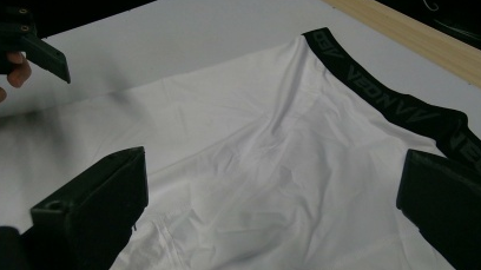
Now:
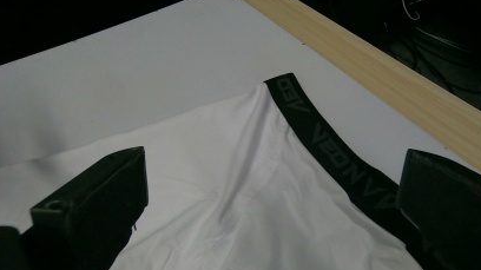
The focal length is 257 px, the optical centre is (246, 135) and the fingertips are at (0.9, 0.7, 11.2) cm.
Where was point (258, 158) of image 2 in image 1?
[301, 91]
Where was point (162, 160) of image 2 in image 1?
[216, 94]
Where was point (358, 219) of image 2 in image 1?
[393, 130]
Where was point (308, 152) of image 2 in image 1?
[344, 86]
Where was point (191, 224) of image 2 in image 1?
[247, 137]
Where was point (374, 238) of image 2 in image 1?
[407, 143]
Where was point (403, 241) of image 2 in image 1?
[434, 138]
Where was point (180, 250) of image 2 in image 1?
[240, 155]
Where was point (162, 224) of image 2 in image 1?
[223, 137]
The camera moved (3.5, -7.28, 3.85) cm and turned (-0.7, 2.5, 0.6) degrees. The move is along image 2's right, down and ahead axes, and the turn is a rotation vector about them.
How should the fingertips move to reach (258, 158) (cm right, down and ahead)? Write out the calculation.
In image 1: (301, 91)
Lens distortion: small
With the camera's turn undone = (301, 91) rotated by (0.7, -2.5, -0.6) degrees = (289, 88)
Disparity in y = 88 - 158 = -70 px
Pixels from centre = 88 - 135 = -47 px
Depth = (focal length × move down - pixels from centre × move ahead) / disparity = (257 × (-7.28) - (-47) × 3.85) / (-70) = (-1870.96 - (-180.95)) / (-70) = -1690.01 / (-70) = 24.1 cm
Right of the camera = (x - centre x) × depth / focal length = (258 - 246) × 24.1 / 257 = 1.1 cm
Down from the camera = (y - centre y) × depth / focal length = (158 - 135) × 24.1 / 257 = 2.2 cm
Offset = (right, down, depth) - fingertips = (1.1, 2.2, 24.1) - (0.9, 0.7, 11.2) = (0.2, 1.5, 12.9) cm
Would the fingertips close on that exact spot? no
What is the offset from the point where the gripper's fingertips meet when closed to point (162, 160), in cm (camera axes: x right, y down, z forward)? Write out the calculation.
In image 1: (216, 94)
Lens distortion: small
With the camera's turn undone = (216, 94) rotated by (0.7, -2.5, -0.6) degrees = (204, 91)
Disparity in y = 91 - 160 = -69 px
Pixels from centre = 91 - 135 = -44 px
Depth = (focal length × move down - pixels from centre × move ahead) / disparity = (257 × (-7.28) - (-44) × 3.85) / (-69) = (-1870.96 - (-169.4)) / (-69) = -1701.56 / (-69) = 24.7 cm
Right of the camera = (x - centre x) × depth / focal length = (162 - 246) × 24.7 / 257 = -8.1 cm
Down from the camera = (y - centre y) × depth / focal length = (160 - 135) × 24.7 / 257 = 2.4 cm
Offset = (right, down, depth) - fingertips = (-8.1, 2.4, 24.7) - (0.9, 0.7, 11.2) = (-9.0, 1.7, 13.5) cm
Would the fingertips close on that exact spot? no
